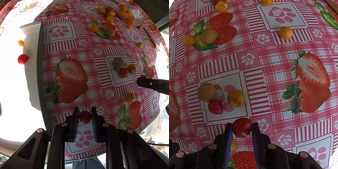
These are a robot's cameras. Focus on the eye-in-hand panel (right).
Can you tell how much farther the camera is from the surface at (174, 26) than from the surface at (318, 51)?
4 cm

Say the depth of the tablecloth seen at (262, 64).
15 cm

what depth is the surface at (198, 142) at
14 cm

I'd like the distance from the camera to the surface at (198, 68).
16 cm

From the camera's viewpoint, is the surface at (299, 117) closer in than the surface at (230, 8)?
yes

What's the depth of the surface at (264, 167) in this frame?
6 cm

